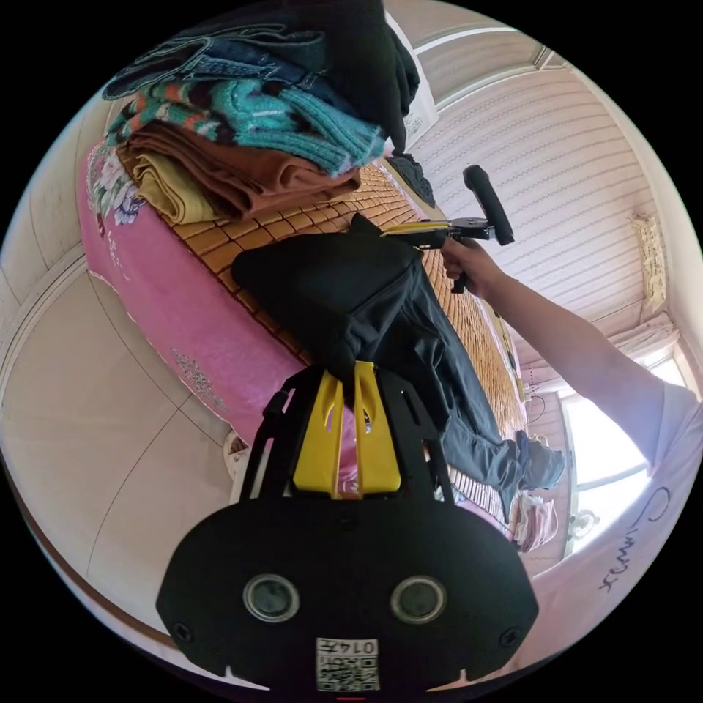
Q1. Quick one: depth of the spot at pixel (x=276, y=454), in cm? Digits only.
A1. 6.7

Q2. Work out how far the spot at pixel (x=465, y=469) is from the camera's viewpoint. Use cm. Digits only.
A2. 33.1

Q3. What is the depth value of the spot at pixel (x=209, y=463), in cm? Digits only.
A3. 47.3

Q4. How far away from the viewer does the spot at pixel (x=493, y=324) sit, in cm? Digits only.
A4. 113.2

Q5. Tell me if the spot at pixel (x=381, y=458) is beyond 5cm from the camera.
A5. yes

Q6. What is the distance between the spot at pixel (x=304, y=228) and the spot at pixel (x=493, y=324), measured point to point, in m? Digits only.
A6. 1.304

